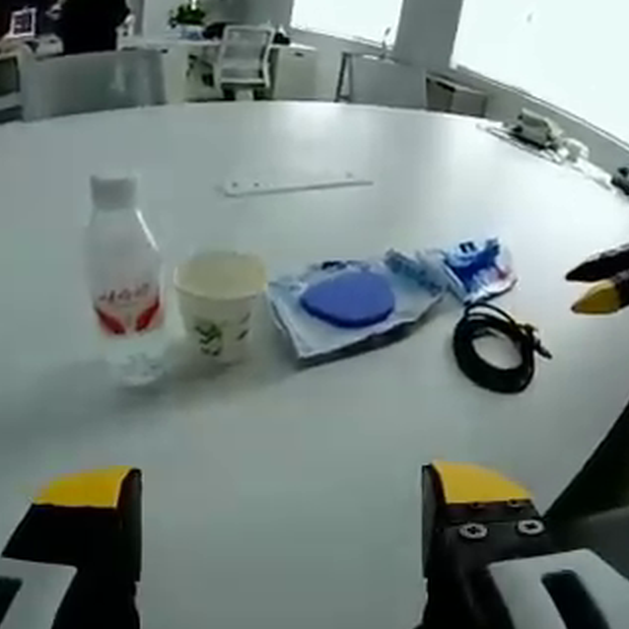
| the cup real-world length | 92 mm. |
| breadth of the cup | 57 mm. |
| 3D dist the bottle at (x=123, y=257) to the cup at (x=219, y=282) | 111 mm. |
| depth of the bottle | 250 mm. |
